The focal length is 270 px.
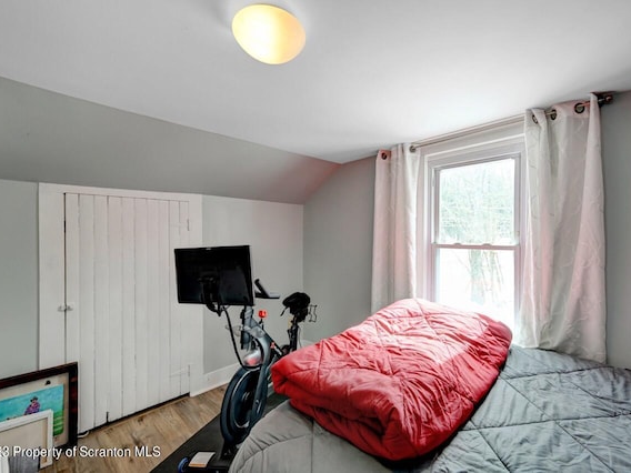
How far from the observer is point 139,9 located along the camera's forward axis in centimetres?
96

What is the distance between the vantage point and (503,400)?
3.95 ft

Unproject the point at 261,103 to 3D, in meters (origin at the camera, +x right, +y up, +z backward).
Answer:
(-0.32, 0.81, -1.67)

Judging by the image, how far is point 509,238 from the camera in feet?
6.56

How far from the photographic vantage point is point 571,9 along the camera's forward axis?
0.95 m

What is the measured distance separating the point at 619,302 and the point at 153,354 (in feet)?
11.0

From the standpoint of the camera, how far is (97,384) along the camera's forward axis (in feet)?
7.05

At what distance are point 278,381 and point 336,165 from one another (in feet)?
7.83

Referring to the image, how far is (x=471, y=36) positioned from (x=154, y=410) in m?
3.31

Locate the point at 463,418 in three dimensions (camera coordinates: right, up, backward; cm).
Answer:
(59, -72, -107)

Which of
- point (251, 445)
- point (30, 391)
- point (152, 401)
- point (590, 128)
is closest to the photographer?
point (251, 445)

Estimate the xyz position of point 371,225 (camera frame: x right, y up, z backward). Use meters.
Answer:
(0.59, 0.11, -2.81)

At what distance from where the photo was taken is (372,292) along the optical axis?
2584mm

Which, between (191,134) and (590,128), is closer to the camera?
(590,128)

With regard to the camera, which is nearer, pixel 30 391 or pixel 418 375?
pixel 418 375

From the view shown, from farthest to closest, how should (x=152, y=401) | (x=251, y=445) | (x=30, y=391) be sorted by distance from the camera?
(x=152, y=401)
(x=30, y=391)
(x=251, y=445)

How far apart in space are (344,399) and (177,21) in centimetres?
153

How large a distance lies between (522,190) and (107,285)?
323 centimetres

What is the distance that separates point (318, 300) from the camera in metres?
3.34

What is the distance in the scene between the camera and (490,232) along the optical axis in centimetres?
209

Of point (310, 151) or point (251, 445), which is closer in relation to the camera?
point (251, 445)

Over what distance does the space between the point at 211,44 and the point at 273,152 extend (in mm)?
1402

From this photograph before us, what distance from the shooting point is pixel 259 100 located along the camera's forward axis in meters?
1.63
